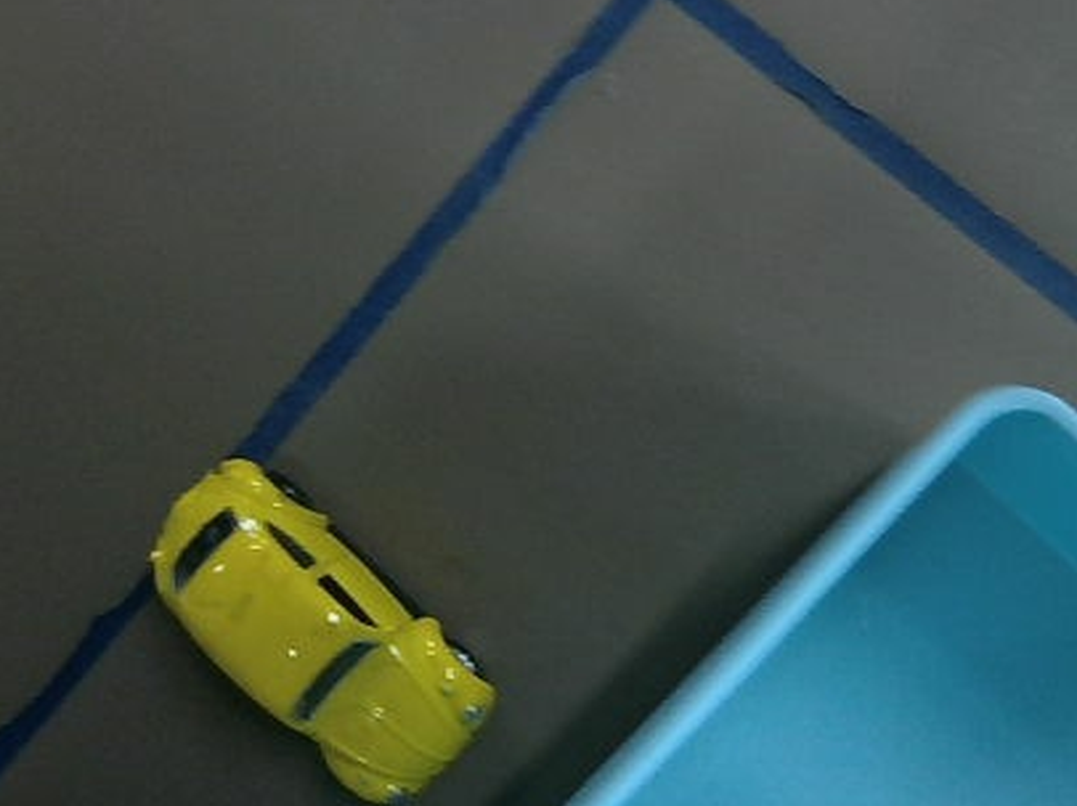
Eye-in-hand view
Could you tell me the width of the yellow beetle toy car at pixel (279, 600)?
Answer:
0.046 m or so.
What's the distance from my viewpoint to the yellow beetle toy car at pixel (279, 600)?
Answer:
Approximately 0.330 m.
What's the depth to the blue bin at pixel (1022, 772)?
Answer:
Around 0.340 m.
